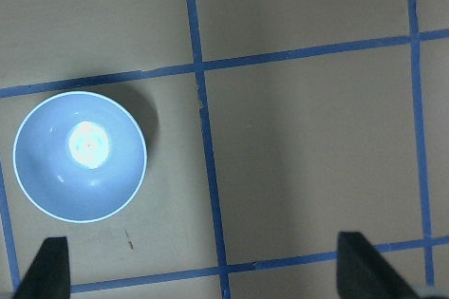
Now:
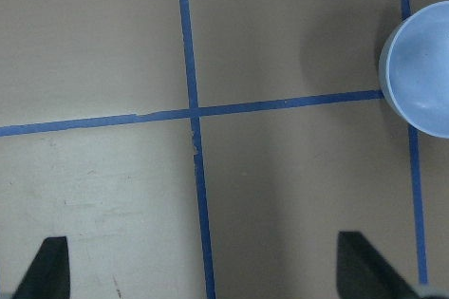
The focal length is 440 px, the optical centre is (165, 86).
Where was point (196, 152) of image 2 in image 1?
[201, 106]
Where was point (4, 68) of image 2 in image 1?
[8, 29]
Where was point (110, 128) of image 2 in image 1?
[116, 85]
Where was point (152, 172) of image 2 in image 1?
[159, 127]
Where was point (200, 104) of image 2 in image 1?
[204, 59]
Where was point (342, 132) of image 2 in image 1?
[345, 82]
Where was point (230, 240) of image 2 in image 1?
[237, 191]
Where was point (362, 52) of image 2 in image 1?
[365, 1]
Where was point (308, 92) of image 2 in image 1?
[312, 43]
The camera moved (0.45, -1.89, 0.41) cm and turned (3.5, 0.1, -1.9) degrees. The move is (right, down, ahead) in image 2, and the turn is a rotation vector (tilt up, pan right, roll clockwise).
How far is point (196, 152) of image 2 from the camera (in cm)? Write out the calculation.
Match in image 1: (201, 106)
Lens distortion: small
Corrected for the turn = (201, 106) rotated by (-3.5, -0.1, 1.9) degrees = (199, 134)
Disparity in y = 134 − 152 = -18 px
Pixels from centre = 134 − 86 = 48 px
Depth = (focal length × move down − pixels from centre × move ahead) ÷ disparity = (440 × (-1.89) − 48 × 0.41) ÷ (-18) = (-831.6 − 19.68) ÷ (-18) = -851.28 ÷ (-18) = 47.3 cm
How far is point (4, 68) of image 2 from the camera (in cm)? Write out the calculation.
Match in image 1: (8, 29)
Lens distortion: small
Corrected for the turn = (8, 29) rotated by (-3.5, -0.1, 1.9) degrees = (10, 51)
Disparity in y = 51 − 68 = -17 px
Pixels from centre = 51 − 86 = -35 px
Depth = (focal length × move down − pixels from centre × move ahead) ÷ disparity = (440 × (-1.89) − (-35) × 0.41) ÷ (-17) = (-831.6 − (-14.35)) ÷ (-17) = -817.25 ÷ (-17) = 48.1 cm
